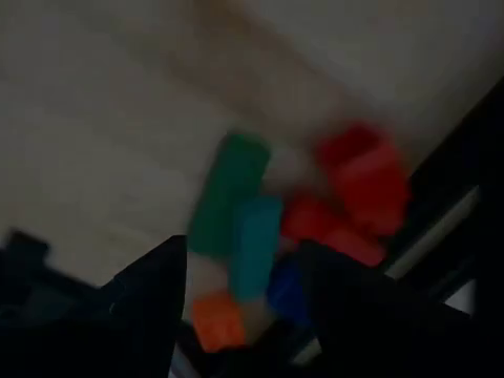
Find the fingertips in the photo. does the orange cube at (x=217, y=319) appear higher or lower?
lower
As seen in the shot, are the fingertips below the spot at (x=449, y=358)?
no
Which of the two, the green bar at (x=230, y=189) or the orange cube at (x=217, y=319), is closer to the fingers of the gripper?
green bar
